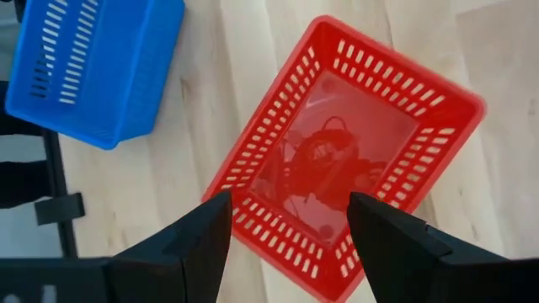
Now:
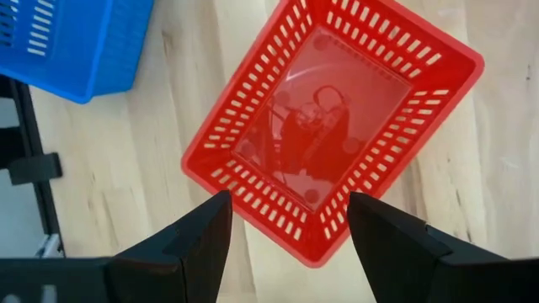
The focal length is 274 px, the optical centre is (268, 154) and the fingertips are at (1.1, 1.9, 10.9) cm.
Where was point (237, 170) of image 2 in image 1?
[253, 208]
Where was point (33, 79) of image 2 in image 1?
[62, 127]
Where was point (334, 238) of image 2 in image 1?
[352, 276]
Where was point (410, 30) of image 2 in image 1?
[413, 76]
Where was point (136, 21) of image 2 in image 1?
[157, 71]
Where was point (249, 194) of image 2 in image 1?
[265, 232]
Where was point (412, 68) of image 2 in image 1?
[417, 108]
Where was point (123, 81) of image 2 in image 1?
[145, 126]
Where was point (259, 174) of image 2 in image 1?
[274, 211]
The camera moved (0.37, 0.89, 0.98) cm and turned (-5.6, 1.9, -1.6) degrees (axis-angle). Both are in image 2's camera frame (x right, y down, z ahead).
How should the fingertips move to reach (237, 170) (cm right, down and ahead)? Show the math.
Match in image 1: (253, 208)
Lens distortion: small
With the camera's turn undone = (253, 208) rotated by (5.6, -1.9, 1.6) degrees = (243, 180)
Shift in y = 180 - 170 = 10 px
Pixels from centre = 180 - 154 = 26 px
Depth = (focal length * move down - pixels from centre * move ahead) / shift = (274 * 0.89 - 26 * 0.98) / 10 = (243.86 - 25.48) / 10 = 218.38 / 10 = 21.8 cm
Right of the camera = (x - centre x) * depth / focal length = (237 - 268) * 21.8 / 274 = -2.5 cm
Down from the camera = (y - centre y) * depth / focal length = (170 - 154) * 21.8 / 274 = 1.3 cm
Offset = (right, down, depth) - fingertips = (-2.5, 1.3, 21.8) - (1.1, 1.9, 10.9) = (-3.6, -0.6, 10.9) cm
Would the fingertips close on that exact spot? no
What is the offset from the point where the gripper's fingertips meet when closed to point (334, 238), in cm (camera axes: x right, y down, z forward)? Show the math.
Match in image 1: (352, 276)
Lens distortion: small
With the camera's turn undone = (352, 276) rotated by (5.6, -1.9, 1.6) degrees = (336, 246)
Shift in y = 246 - 238 = 8 px, too small to triangulate
Estimated depth: about 17.2 cm
Right of the camera = (x - centre x) * depth / focal length = (334 - 268) * 17.2 / 274 = 4.1 cm
Down from the camera = (y - centre y) * depth / focal length = (238 - 154) * 17.2 / 274 = 5.3 cm
Offset = (right, down, depth) - fingertips = (4.1, 5.3, 17.2) - (1.1, 1.9, 10.9) = (3.0, 3.4, 6.3) cm
Would the fingertips close on that exact spot? no
